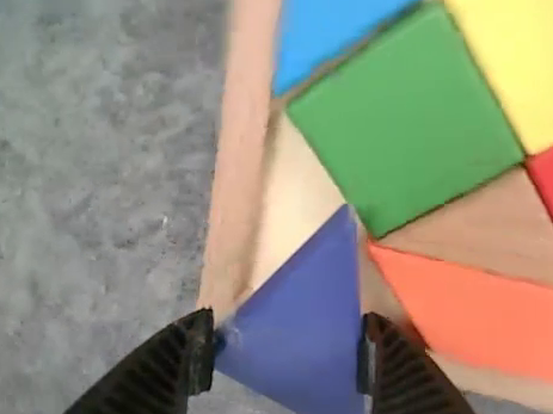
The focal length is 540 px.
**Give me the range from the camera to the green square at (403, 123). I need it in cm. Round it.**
~11 centimeters.

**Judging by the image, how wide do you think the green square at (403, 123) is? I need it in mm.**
~35 millimeters.

